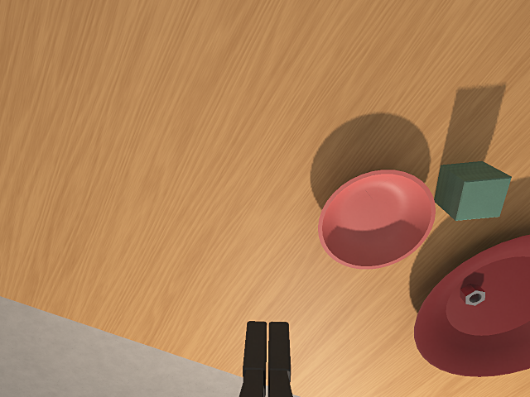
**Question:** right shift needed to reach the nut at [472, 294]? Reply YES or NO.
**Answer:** YES

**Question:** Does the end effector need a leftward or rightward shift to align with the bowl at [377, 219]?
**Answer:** right

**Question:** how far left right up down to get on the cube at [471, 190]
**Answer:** right: 128 mm; up: 27 mm

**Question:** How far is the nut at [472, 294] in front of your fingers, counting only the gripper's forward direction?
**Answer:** 108 mm

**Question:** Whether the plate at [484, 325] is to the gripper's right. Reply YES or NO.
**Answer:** YES

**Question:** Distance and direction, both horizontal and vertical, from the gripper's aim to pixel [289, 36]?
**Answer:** right: 10 mm; up: 114 mm

